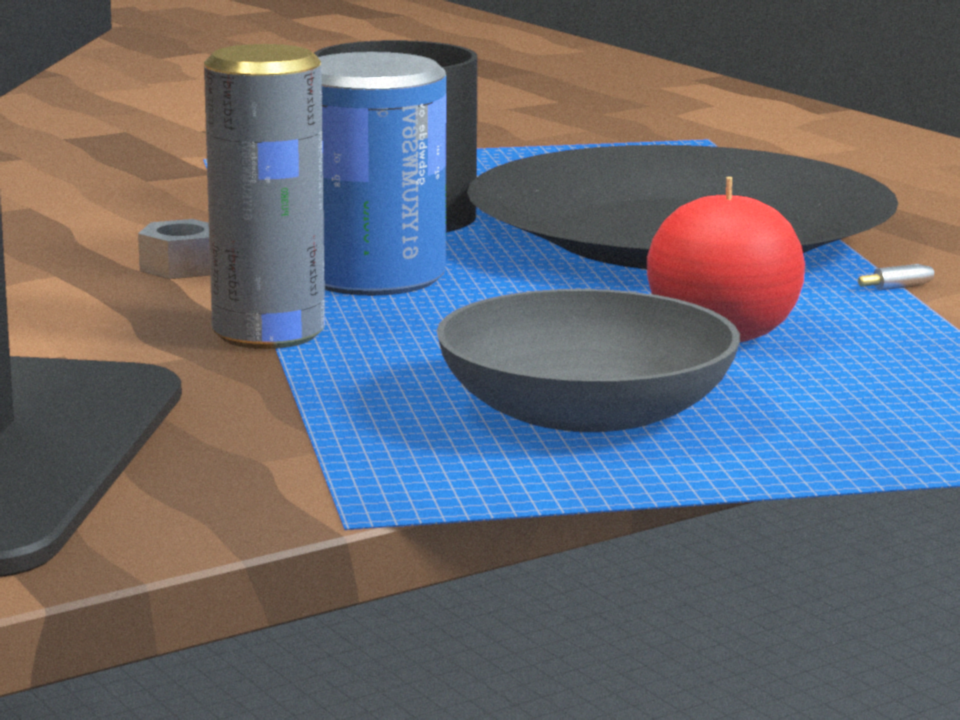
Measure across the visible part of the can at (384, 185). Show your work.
Actual size ≈ 12.3 cm
Endpoints: (381, 52), (387, 294)
Size in the image = √((387 − 381)² + (294 − 52)²) = 242 px
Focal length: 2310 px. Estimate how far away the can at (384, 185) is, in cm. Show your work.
Depth = focal length × actual size ÷ size in the image = 2310 × 12.3 ÷ 242 = 117.4 cm
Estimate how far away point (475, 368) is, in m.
0.942
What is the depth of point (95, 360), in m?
1.022
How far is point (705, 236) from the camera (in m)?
1.049
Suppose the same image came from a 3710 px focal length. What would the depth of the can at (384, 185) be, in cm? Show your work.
Depth = focal length × actual size ÷ size in the image = 3710 × 12.3 ÷ 242 = 188.6 cm
